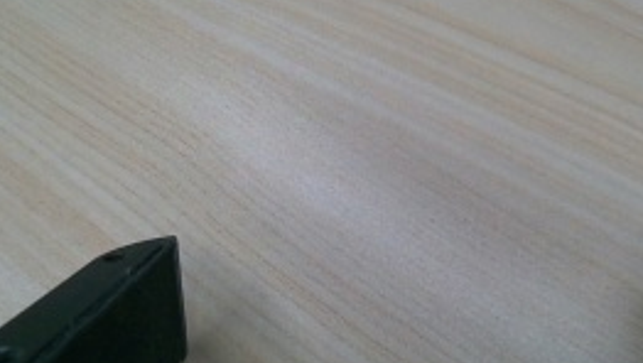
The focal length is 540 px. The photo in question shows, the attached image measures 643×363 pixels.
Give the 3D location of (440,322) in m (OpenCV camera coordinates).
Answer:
(0.022, 0.027, 0.097)

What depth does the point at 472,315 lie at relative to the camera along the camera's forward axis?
0.097m

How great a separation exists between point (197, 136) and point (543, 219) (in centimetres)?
7.8

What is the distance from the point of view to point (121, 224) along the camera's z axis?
4.54 inches

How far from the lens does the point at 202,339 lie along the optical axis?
0.101 m

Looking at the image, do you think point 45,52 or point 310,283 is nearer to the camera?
point 310,283

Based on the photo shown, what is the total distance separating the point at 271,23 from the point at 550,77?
0.071 m

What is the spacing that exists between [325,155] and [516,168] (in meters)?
0.042

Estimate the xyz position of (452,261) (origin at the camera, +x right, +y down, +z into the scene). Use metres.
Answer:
(0.026, 0.016, 0.103)

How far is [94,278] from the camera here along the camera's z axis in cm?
6.8

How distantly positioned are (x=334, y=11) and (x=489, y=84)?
4.5cm

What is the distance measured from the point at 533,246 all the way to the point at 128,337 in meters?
0.076

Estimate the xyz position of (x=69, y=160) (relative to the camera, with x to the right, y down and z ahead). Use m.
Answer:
(-0.055, -0.004, 0.125)

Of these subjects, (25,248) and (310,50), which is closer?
(25,248)

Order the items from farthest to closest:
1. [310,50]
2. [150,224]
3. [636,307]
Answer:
[310,50] → [150,224] → [636,307]

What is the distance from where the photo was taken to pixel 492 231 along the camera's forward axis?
106 mm

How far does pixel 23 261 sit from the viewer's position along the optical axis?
11.3cm

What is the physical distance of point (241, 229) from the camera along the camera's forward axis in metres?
0.112

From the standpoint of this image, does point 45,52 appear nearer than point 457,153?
No

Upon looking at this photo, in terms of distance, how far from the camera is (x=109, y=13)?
0.148 meters

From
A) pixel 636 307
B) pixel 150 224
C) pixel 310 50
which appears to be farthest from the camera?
pixel 310 50

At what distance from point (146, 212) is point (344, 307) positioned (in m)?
0.047

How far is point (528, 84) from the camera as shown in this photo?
124mm
